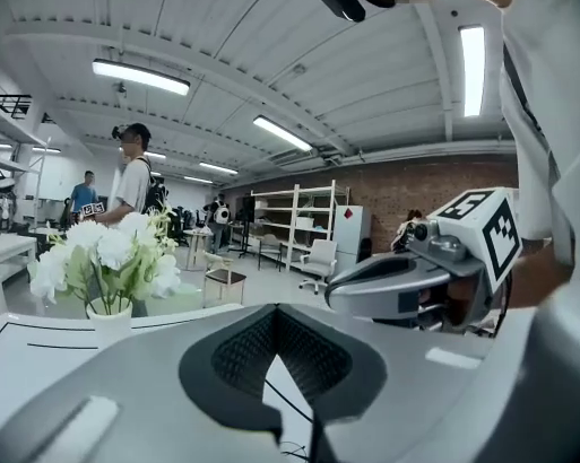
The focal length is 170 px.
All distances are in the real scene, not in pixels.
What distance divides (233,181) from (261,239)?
2.629 meters

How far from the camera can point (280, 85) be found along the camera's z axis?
184.6 centimetres

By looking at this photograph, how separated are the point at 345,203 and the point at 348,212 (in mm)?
759

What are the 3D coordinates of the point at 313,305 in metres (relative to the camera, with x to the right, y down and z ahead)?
(0.371, 1.134, 2.504)

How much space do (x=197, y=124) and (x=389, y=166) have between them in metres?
4.093

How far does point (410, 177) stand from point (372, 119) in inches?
52.40

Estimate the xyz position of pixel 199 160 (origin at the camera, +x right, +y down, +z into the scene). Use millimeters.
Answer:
(-2738, -2150, 4482)

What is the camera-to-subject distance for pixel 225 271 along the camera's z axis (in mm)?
1968

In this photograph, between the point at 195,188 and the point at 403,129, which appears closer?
the point at 403,129

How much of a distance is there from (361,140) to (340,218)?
5.694 ft

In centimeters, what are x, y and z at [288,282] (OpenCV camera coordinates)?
(-1.6, 102.8, 332.6)

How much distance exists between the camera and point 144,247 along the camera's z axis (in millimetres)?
159

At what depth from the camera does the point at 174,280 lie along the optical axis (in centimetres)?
19.7

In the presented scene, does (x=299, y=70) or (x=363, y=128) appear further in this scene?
(x=363, y=128)

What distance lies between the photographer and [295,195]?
4.027m

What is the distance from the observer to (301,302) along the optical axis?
2.562 m

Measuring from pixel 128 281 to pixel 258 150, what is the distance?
4614mm

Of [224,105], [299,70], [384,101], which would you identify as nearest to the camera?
[299,70]

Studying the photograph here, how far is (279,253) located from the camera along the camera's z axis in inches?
158.99

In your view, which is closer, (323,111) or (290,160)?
(323,111)

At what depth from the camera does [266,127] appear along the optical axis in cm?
233.5

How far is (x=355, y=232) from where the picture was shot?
2.987 meters

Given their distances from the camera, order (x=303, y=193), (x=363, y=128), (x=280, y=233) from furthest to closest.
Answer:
1. (x=280, y=233)
2. (x=303, y=193)
3. (x=363, y=128)
